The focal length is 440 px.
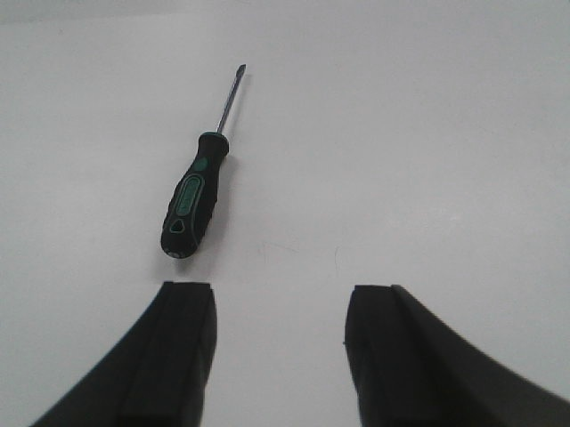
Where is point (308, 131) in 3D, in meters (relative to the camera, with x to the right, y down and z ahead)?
(0.020, -0.058, 0.376)

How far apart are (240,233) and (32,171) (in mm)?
192

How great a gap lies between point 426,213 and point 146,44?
1.091 feet

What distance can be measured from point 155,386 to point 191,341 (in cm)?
1.5

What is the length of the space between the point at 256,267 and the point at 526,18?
365 mm

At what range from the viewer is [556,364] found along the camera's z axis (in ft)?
0.836

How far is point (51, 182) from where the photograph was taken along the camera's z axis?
1.198 feet

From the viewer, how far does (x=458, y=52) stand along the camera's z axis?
16.36 inches

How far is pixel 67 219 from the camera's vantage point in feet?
1.124

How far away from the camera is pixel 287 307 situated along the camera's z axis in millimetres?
288

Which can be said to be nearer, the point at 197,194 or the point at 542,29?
the point at 197,194

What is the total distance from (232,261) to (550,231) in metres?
0.220

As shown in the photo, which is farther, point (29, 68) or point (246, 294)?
point (29, 68)

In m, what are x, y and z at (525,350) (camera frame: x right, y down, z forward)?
(0.140, 0.088, 0.261)

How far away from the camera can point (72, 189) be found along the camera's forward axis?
1.178ft

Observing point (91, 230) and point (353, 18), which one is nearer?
point (91, 230)

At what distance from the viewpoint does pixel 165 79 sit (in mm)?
428

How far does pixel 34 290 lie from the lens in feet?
1.017

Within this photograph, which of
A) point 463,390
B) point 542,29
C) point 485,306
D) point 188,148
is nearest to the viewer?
point 463,390

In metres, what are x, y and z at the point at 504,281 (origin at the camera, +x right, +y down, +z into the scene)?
(0.141, 0.053, 0.286)

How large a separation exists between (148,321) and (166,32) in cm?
43.7

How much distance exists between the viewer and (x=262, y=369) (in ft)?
0.878

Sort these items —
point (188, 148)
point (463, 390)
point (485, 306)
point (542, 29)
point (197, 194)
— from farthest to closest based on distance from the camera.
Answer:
point (542, 29) > point (188, 148) > point (197, 194) > point (485, 306) > point (463, 390)
